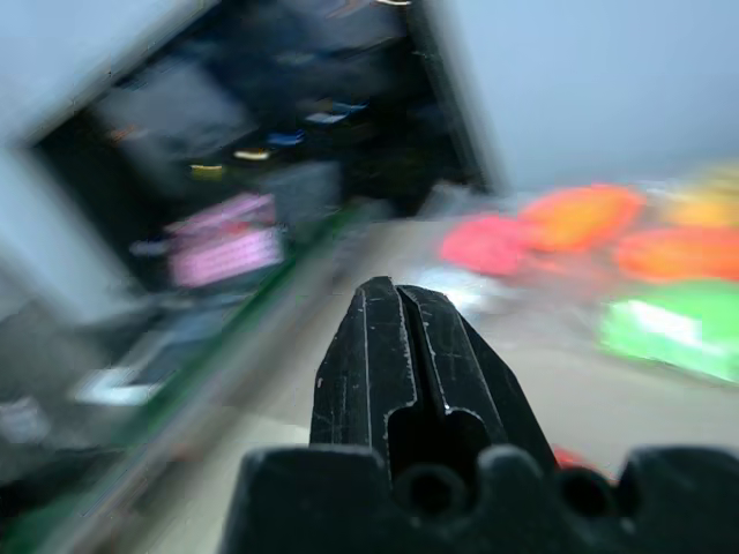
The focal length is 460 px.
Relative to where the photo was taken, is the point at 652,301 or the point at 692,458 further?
the point at 652,301

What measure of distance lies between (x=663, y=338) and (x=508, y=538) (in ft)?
1.002

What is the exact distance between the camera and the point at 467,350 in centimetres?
7.0

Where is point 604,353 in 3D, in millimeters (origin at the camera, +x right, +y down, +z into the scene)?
(175, 56, 329)

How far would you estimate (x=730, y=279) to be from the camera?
316 millimetres

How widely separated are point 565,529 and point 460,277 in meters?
0.420

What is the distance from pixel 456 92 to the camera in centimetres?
76.5

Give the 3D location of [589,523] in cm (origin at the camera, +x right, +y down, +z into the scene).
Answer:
(2.3, 2.5, 4.7)

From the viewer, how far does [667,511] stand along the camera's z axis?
0.045 meters

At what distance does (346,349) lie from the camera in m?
0.073

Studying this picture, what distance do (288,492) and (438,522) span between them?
0.015m

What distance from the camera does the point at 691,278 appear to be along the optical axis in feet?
1.043

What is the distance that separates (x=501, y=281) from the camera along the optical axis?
43.6 cm

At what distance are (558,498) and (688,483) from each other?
0.043 feet

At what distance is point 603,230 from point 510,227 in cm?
9.1

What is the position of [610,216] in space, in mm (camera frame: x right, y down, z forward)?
(235, -58, 432)

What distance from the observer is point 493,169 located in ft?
2.600

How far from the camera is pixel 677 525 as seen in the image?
0.144 feet

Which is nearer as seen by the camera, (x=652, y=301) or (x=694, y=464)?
(x=694, y=464)
